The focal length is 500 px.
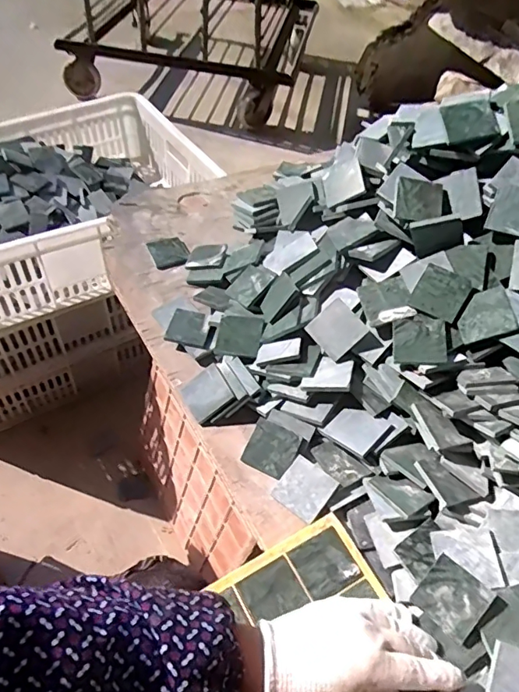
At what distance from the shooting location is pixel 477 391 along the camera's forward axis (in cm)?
48.3

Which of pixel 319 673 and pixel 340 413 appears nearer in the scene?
pixel 319 673

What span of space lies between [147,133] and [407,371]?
2.683 ft

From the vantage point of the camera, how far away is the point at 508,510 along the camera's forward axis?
0.452 meters

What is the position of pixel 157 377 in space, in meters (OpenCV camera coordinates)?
(-0.173, 0.055, 0.847)

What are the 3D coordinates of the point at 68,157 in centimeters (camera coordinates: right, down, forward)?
(-36.1, -35.6, 96.3)

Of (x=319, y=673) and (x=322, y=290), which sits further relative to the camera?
(x=322, y=290)

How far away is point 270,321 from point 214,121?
4.795 feet

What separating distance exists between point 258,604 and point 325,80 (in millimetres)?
2122

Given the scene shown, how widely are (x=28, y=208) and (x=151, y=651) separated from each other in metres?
0.752

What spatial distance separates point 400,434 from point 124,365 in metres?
0.717

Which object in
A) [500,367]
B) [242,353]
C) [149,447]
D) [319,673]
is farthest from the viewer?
[149,447]

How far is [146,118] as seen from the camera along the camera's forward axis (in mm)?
1015

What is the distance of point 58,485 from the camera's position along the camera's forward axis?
3.255 ft

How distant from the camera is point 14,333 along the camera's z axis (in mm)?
835

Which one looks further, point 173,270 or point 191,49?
point 191,49

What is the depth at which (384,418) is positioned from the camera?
1.689 feet

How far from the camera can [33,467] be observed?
987mm

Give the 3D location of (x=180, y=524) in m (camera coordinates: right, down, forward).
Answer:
(-0.153, 0.346, 0.962)

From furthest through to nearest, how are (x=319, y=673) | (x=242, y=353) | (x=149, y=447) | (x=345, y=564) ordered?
(x=149, y=447) → (x=242, y=353) → (x=345, y=564) → (x=319, y=673)

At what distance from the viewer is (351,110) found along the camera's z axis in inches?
78.52

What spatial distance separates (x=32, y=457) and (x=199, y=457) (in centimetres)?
41.8

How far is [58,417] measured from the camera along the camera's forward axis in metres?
1.018
